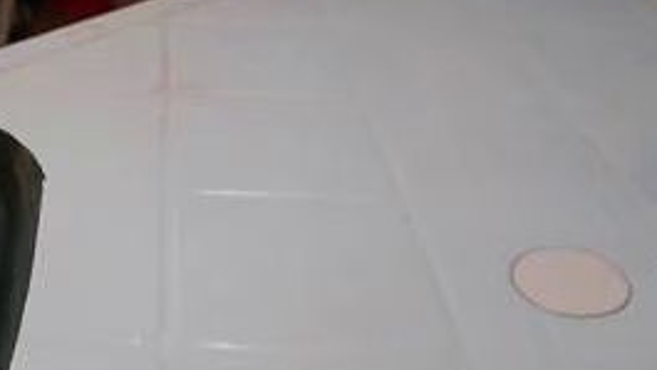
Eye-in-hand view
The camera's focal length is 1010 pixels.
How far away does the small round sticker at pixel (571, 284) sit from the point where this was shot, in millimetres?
About 419 mm.
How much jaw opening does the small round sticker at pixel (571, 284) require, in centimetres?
I'd say 5.0 cm.
